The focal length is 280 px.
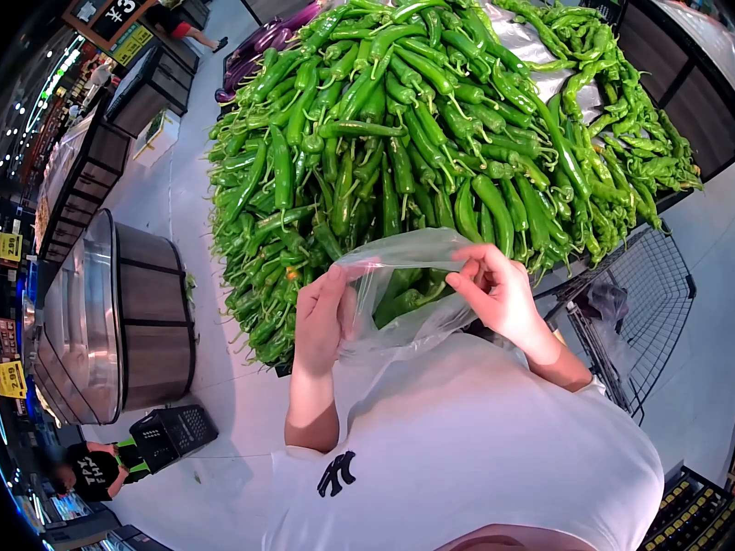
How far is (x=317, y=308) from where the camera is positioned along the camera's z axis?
0.277m

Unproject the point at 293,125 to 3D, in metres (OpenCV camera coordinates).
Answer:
(-0.147, -0.291, 0.483)

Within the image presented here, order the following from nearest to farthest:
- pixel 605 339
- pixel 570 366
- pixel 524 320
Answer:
pixel 524 320 < pixel 570 366 < pixel 605 339

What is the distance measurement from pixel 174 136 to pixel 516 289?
3592mm

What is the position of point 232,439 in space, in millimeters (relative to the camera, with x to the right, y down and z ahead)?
(-1005, 1192, 1645)

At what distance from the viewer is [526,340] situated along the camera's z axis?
0.927ft

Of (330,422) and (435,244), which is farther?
(330,422)

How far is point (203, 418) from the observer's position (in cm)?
166.3

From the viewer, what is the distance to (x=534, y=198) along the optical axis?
45.8 centimetres

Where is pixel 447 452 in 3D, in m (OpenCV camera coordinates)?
(0.074, 0.169, 0.223)

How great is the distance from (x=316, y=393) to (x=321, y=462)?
9.9 cm

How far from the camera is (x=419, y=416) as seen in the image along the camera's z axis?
285mm

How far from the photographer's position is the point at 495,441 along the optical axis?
21.7 cm

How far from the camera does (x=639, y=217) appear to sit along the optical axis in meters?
0.479

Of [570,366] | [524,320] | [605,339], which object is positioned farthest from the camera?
[605,339]

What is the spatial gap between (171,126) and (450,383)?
12.139 feet

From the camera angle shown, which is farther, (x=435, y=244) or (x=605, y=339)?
(x=605, y=339)

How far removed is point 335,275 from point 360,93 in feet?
1.176

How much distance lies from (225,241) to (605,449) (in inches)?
29.35

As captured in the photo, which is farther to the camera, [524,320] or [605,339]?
[605,339]

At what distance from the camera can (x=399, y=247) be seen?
1.034ft

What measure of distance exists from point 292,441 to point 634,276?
143.7 centimetres

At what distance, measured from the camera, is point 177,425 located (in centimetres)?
141.9
